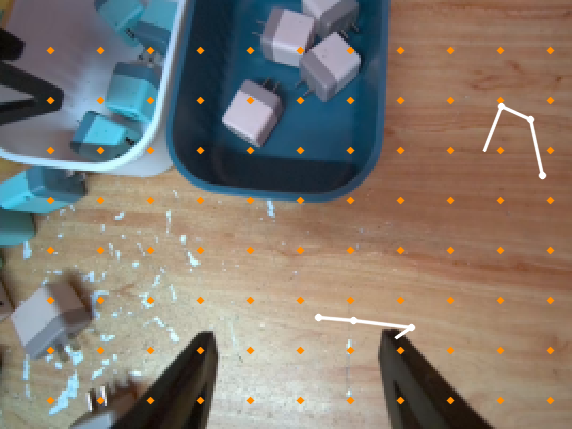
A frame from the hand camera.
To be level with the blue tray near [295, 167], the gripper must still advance 17.1 centimetres.
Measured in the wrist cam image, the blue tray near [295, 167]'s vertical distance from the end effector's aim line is 0.8 centimetres up.
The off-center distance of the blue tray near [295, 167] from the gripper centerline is 0.4 centimetres to the left.
